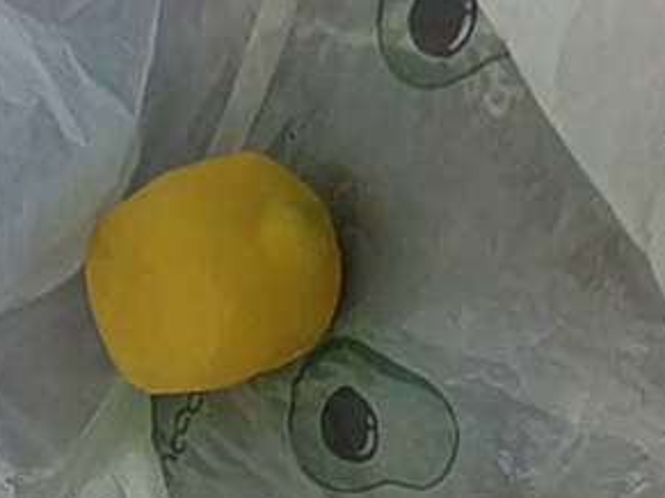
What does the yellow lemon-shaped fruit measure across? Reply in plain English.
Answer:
The yellow lemon-shaped fruit: about 70 mm.
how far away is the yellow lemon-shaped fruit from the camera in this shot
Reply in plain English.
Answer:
Roughly 199 mm from the viewpoint.
